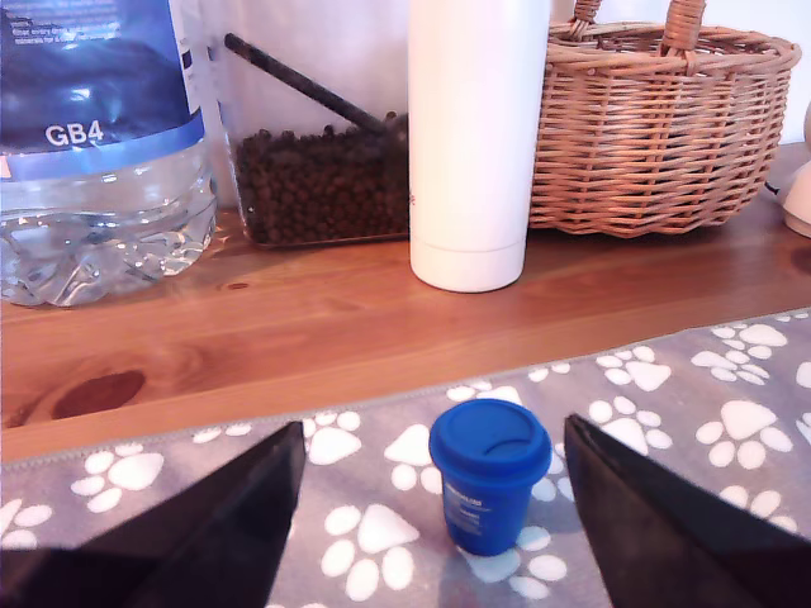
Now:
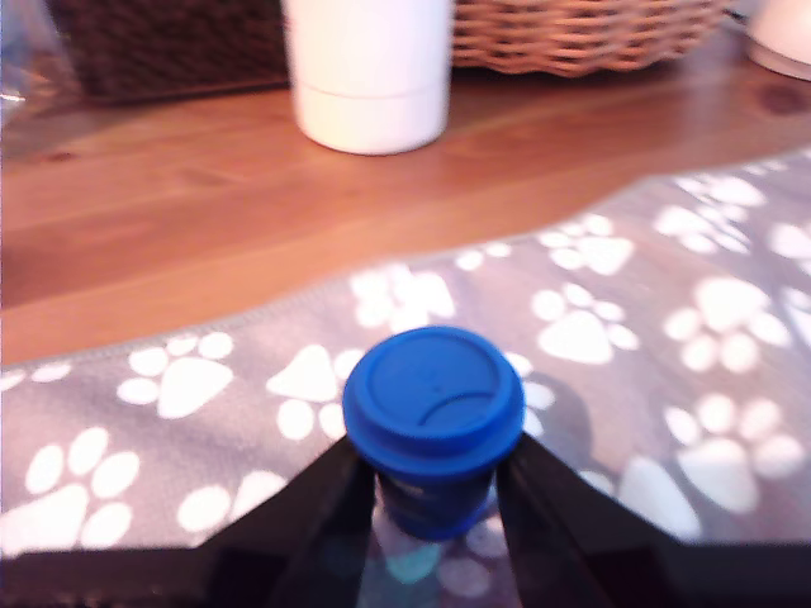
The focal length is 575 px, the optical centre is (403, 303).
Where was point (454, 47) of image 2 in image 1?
[531, 215]
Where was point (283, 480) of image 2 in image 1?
[394, 512]
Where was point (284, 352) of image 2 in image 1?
[398, 429]
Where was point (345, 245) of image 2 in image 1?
[443, 358]
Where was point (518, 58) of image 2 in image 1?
[583, 223]
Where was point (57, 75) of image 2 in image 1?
[230, 226]
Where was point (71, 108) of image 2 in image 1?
[241, 250]
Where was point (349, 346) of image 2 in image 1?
hidden
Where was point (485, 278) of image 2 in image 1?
[551, 388]
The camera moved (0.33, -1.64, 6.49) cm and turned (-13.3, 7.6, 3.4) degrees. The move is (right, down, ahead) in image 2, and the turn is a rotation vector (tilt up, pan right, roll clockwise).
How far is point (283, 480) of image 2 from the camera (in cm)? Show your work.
Match in image 1: (394, 512)
Lens distortion: small
Without the rotation = (394, 512) rotated by (13.3, -7.6, -3.4) degrees = (327, 374)
Disparity in y = 374 - 480 = -106 px
Pixels from centre = 374 - 303 = 71 px
Depth = (focal length * move down - pixels from centre * move ahead) / disparity = (575 * (-1.64) - 71 * 6.49) / (-106) = (-943 - 460.79) / (-106) = -1403.79 / (-106) = 13.2 cm
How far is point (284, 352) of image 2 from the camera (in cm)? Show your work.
Match in image 1: (398, 429)
Lens distortion: small
Without the rotation = (398, 429) rotated by (13.3, -7.6, -3.4) degrees = (325, 296)
Disparity in y = 296 - 352 = -56 px
Pixels from centre = 296 - 303 = -7 px
Depth = (focal length * move down - pixels from centre * move ahead) / disparity = (575 * (-1.64) - (-7) * 6.49) / (-56) = (-943 - (-45.43)) / (-56) = -897.57 / (-56) = 16.0 cm
